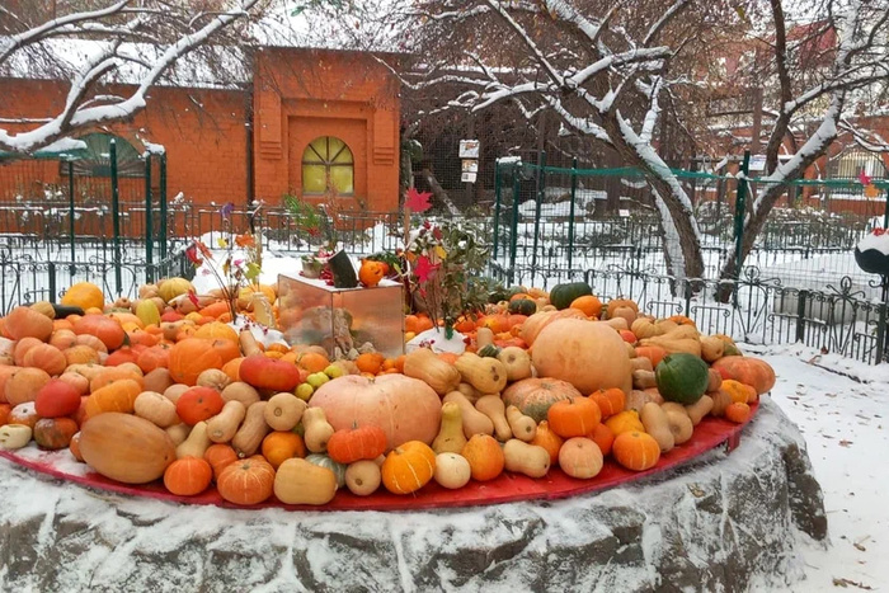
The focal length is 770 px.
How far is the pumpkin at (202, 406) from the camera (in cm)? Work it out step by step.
Edges: (175, 404), (224, 404)
True size ≈ 22.0 cm
Size in pixels = 224 − 175 = 49 px
Distance from the camera = focal length × true size / size in pixels = 770 × 22.0 / 49 = 345.7 cm
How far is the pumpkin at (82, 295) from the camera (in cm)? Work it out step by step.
Edges: (62, 295), (104, 305)
True size ≈ 32.4 cm
Size in pixels = √((104 − 62)² + (305 − 295)²) = 43 px
Distance from the camera = focal length × true size / size in pixels = 770 × 32.4 / 43 = 580.2 cm
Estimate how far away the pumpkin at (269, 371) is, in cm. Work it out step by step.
Edges: (239, 367), (300, 382)
True size ≈ 29.7 cm
Size in pixels = √((300 − 239)² + (382 − 367)²) = 63 px
Distance from the camera = focal length × true size / size in pixels = 770 × 29.7 / 63 = 363.0 cm
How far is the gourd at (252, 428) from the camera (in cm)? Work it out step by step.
Edges: (266, 401), (240, 456)
True size ≈ 27.4 cm
Size in pixels = √((266 − 240)² + (456 − 401)²) = 61 px
Distance from the camera = focal length × true size / size in pixels = 770 × 27.4 / 61 = 345.9 cm
